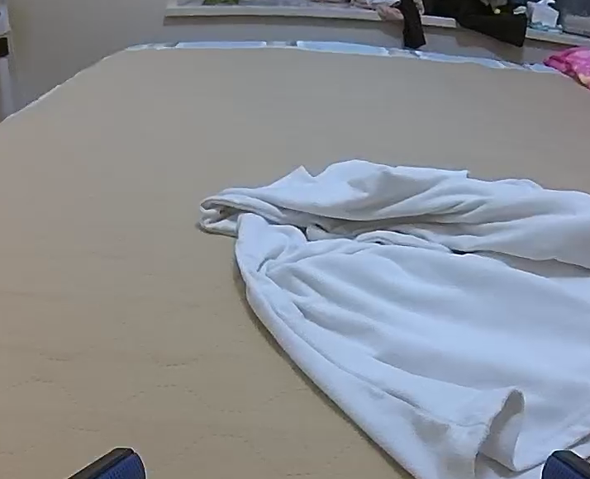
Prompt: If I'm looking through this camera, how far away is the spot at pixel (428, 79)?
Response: 126.9 cm.

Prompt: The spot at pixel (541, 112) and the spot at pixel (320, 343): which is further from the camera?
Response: The spot at pixel (541, 112).

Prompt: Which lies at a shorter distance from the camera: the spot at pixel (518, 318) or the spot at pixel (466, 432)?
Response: The spot at pixel (466, 432).

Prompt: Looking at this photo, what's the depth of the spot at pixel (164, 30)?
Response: 208.1 cm.

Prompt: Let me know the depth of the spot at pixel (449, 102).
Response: 111.3 cm.

